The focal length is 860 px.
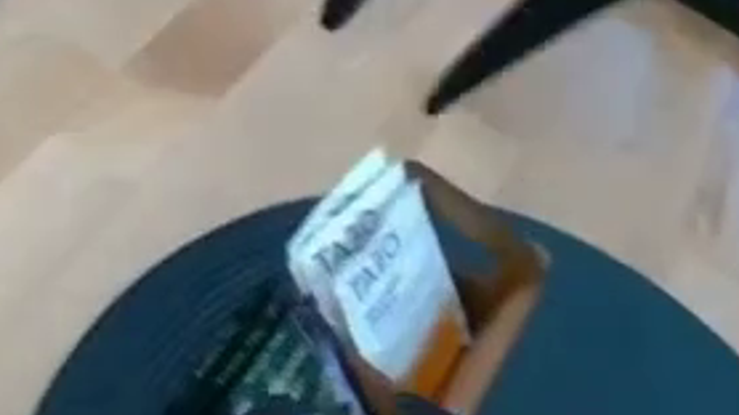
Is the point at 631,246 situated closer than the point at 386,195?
No

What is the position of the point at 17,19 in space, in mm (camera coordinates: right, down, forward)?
(-172, -92, 407)

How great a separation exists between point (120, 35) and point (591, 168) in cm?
26.1

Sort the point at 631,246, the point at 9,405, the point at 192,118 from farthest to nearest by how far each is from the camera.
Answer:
1. the point at 631,246
2. the point at 192,118
3. the point at 9,405

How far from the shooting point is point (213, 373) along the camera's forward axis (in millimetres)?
260

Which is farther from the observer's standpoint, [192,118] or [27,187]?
[192,118]

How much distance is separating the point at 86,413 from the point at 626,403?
0.242 m

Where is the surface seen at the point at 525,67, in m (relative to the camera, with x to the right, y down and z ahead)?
(0.086, -0.079, 0.526)

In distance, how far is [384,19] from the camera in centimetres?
50.7

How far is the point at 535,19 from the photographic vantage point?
18.7cm

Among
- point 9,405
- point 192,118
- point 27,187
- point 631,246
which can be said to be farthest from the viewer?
point 631,246

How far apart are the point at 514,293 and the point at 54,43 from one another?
0.244 meters

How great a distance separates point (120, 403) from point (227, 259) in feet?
0.271

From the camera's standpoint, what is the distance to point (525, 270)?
1.157ft

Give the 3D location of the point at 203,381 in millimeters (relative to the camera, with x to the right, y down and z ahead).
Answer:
(-51, 53, 258)

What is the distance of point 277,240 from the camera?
1.270ft

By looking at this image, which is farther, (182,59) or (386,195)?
(182,59)

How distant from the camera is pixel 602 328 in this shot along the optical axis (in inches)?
16.79

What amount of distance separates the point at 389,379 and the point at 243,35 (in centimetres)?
22.0

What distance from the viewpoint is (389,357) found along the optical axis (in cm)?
32.5

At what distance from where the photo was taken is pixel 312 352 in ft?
0.960

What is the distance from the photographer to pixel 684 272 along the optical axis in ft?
1.558

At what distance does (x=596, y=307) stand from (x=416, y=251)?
0.132 metres
